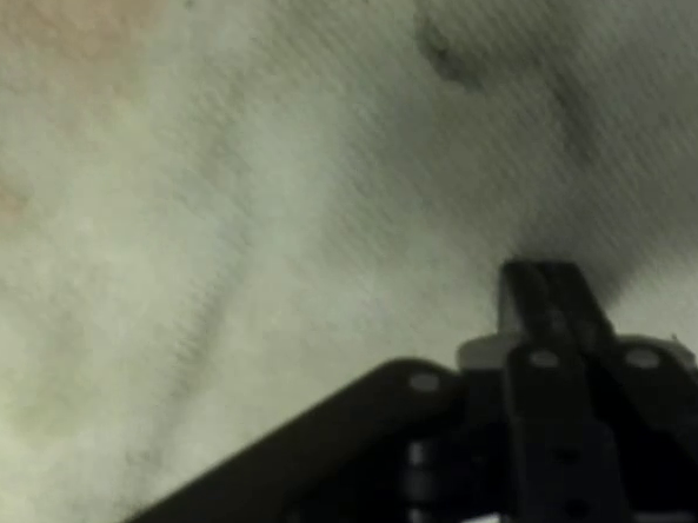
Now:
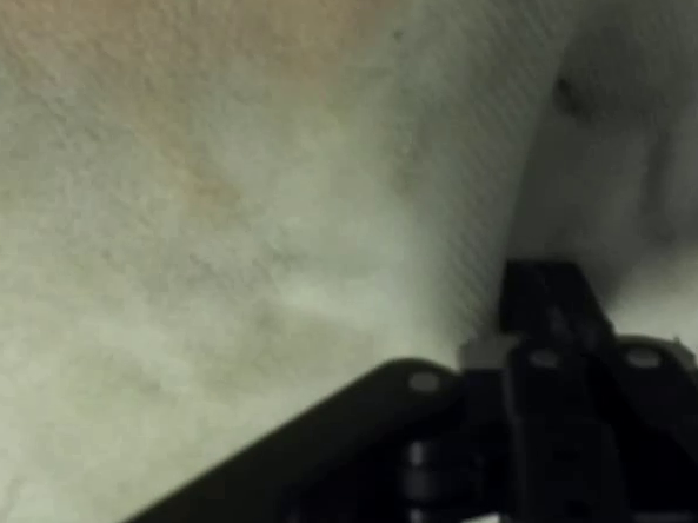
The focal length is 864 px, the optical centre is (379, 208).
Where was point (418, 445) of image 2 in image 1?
on the gripper
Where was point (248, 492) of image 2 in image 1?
on the gripper
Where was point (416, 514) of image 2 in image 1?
on the gripper
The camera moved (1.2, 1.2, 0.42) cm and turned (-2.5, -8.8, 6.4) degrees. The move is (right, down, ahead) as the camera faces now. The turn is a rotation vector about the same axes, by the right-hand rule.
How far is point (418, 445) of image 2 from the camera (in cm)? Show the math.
Same point in image 1: it moves with the camera, so can't triangulate
Depth ≈ 11.5 cm
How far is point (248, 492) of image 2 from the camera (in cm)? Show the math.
Same point in image 1: it moves with the camera, so can't triangulate
Depth ≈ 9.8 cm
